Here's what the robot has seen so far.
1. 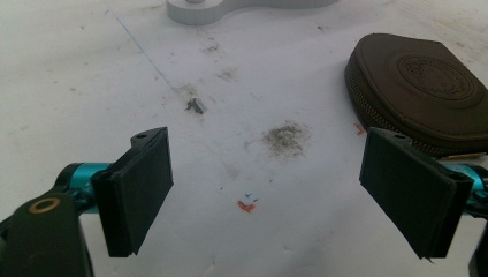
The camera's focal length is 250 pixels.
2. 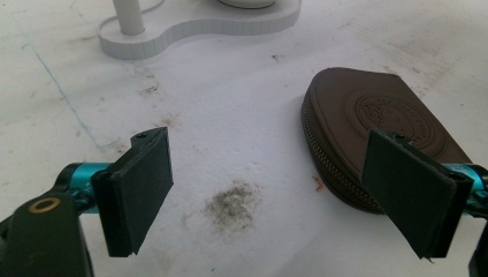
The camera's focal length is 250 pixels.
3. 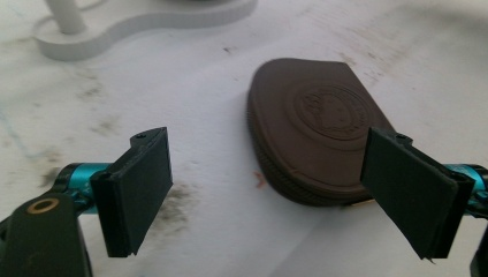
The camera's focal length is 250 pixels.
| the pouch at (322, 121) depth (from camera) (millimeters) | 150 |
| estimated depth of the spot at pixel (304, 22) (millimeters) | 287 |
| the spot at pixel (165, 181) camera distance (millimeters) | 98 |
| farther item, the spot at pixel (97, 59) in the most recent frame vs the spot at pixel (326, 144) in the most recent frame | spot at pixel (97, 59) in the most recent frame |
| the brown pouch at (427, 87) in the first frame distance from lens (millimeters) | 166 |
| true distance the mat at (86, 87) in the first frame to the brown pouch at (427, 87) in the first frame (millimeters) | 241 |
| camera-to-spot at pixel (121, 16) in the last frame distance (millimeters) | 233 |
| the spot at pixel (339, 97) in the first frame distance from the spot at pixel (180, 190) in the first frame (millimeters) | 138 |
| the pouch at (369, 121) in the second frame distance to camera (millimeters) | 155 |
